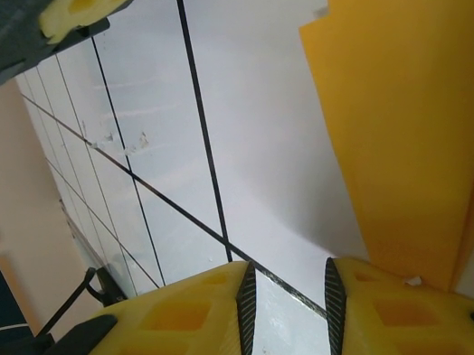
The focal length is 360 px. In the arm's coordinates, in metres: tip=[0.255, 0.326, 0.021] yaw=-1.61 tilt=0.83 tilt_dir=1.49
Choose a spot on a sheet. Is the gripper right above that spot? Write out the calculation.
Sheet: at (429, 88)
Where the gripper would land: (319, 257)
Gap right in the picture ≈ 0.025 m
Gap up in the picture ≈ 0.054 m
Picture right, in the arm's axes = (cos(yaw), sin(yaw)) = (cos(-1.61), sin(-1.61)) = (-0.039, -0.999)
Picture up, in the arm's axes = (-sin(yaw), cos(yaw)) = (0.999, -0.039)
Move = gap right · picture right + gap up · picture up = 0.025 · (-0.039, -0.999) + 0.054 · (0.999, -0.039) = (0.053, -0.027) m
New position = tip + move = (0.255, 0.326) + (0.053, -0.027) = (0.308, 0.299) m
Length of the move = √(0.053² + (-0.027)²) = 0.059 m
Lined up (within 0.02 m)? 0.059 ≥ 0.02, so no
